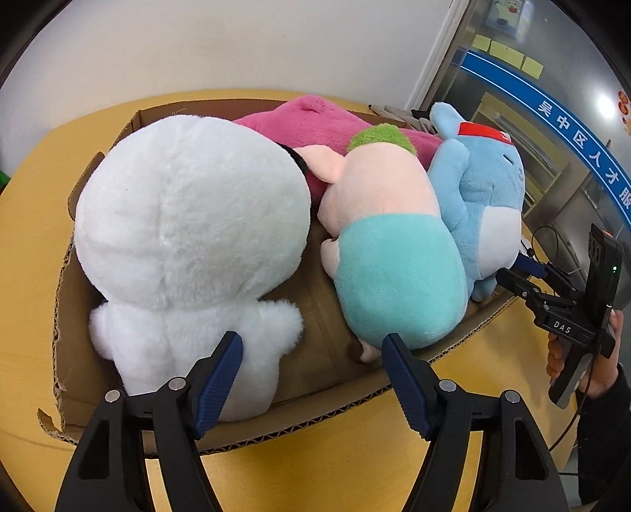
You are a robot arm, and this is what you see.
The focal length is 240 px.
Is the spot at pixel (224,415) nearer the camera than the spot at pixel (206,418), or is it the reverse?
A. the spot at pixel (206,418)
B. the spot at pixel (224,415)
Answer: A
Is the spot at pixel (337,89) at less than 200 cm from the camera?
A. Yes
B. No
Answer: A
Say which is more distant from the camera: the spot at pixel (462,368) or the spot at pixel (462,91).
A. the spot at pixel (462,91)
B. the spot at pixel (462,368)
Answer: A
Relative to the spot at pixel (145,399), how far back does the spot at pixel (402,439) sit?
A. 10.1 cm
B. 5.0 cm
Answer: A
